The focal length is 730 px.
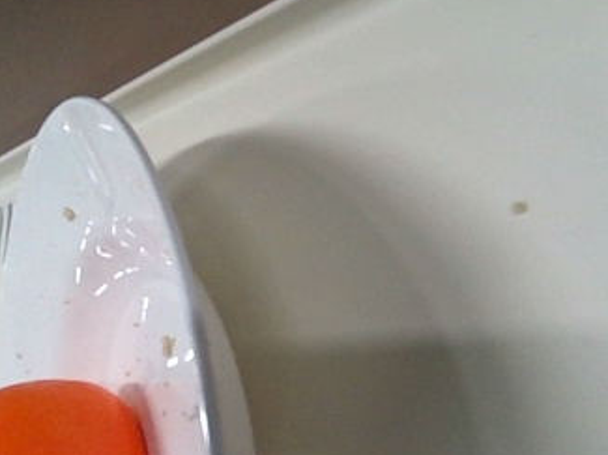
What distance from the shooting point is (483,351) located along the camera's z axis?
174 mm

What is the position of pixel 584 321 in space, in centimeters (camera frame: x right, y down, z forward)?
(6.1, 2.0, 15.7)

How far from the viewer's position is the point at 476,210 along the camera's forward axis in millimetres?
178

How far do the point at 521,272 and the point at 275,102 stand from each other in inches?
3.91

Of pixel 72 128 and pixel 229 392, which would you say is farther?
pixel 72 128

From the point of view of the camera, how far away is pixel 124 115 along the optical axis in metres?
0.291

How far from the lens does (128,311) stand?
0.801 ft

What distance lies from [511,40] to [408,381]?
0.288 ft

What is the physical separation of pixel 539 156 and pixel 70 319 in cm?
17.3

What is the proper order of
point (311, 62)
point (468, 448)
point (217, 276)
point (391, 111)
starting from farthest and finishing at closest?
point (217, 276) → point (311, 62) → point (391, 111) → point (468, 448)

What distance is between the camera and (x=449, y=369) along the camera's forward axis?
18.0 cm

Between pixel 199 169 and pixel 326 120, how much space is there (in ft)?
0.201

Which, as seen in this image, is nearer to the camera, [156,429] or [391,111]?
[391,111]

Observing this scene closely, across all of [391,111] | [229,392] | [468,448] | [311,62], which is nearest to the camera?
[229,392]

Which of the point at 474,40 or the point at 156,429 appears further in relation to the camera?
the point at 156,429

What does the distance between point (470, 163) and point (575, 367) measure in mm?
55

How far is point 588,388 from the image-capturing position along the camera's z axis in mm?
155

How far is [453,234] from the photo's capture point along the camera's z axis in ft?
0.597

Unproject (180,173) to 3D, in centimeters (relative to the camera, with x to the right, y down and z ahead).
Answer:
(-4.5, -1.9, 26.4)

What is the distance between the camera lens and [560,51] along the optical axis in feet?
0.545

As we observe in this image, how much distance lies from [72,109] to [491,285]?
134 millimetres

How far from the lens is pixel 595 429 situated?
153 millimetres

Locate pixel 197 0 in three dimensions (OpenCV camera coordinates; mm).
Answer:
(-39, -81, 267)
